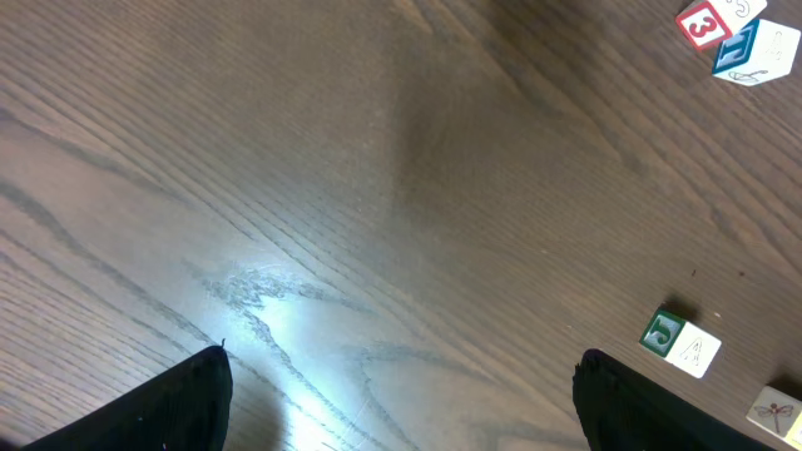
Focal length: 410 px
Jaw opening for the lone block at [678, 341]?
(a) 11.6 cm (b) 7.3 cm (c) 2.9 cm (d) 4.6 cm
(c) 2.9 cm
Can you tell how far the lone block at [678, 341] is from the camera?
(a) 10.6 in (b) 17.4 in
(a) 10.6 in
